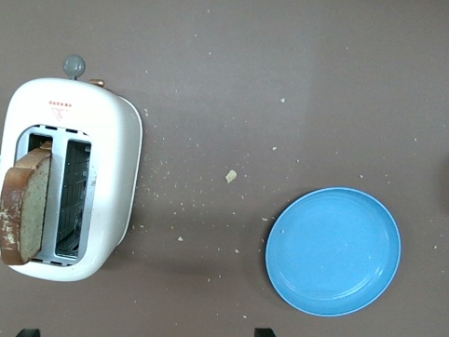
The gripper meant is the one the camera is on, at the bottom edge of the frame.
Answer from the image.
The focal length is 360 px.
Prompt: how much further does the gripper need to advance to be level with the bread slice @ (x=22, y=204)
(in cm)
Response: 15.9 cm

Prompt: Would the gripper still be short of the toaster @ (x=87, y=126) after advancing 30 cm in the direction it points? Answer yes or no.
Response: No

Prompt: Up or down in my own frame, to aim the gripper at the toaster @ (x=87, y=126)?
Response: Up

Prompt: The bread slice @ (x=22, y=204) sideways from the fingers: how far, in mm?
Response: 122 mm to the left

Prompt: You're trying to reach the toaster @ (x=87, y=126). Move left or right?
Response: Left

